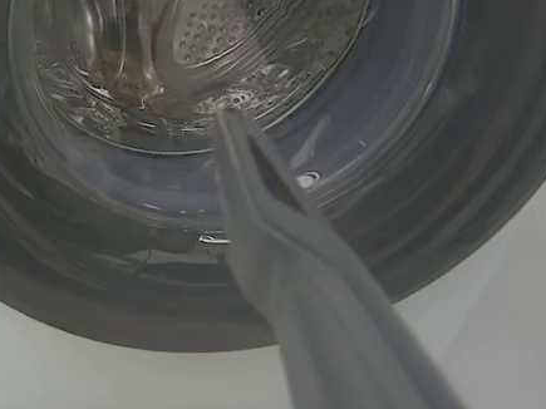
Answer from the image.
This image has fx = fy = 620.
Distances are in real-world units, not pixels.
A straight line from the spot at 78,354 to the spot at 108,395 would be 68 millimeters long.
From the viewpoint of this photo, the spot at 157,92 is 488 millimeters away.
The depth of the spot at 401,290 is 559 millimeters.
